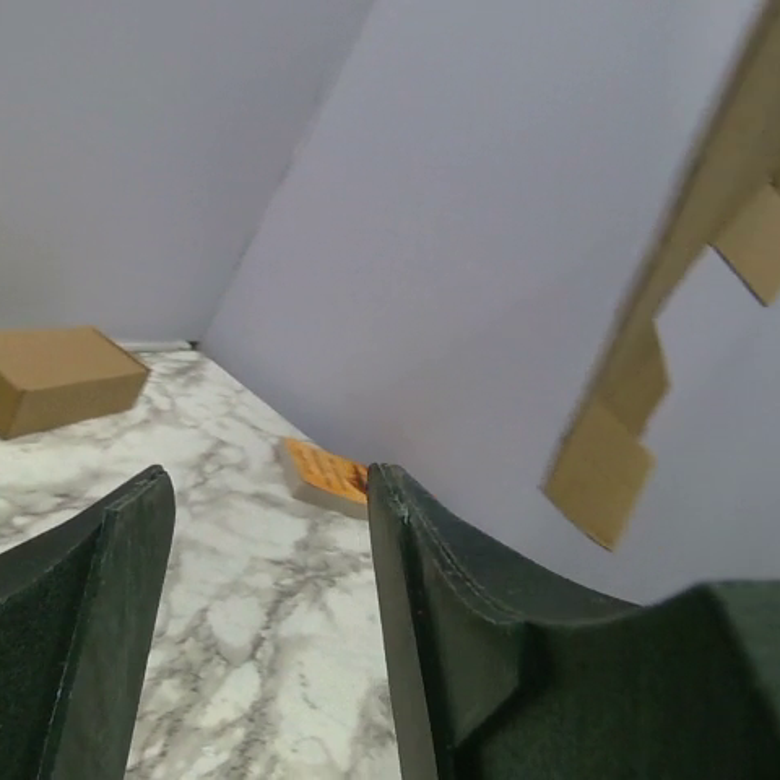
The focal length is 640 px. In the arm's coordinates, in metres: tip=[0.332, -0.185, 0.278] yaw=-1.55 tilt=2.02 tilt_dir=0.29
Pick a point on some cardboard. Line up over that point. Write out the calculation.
Cardboard: pixel (766, 242)
Going straight down, the gripper lands: below the picture
Gap right in the picture: about 0.169 m
Gap up in the picture: about 0.146 m
Picture right, in the arm's axes = (cos(yaw), sin(yaw)) = (cos(-1.55), sin(-1.55)) = (0.021, -1.000)
Picture up, in the arm's axes = (-sin(yaw), cos(yaw)) = (1.000, 0.021)
Move = gap right * picture right + gap up * picture up = 0.169 * (0.021, -1.000) + 0.146 * (1.000, 0.021) = (0.150, -0.166) m
Goal = tip + move = (0.332, -0.185) + (0.150, -0.166) = (0.482, -0.351) m
Distance to move = sqrt(0.150^2 + (-0.166)^2) = 0.224 m
Lined up before the move (within 0.02 m)? 0.224 >= 0.02, so no
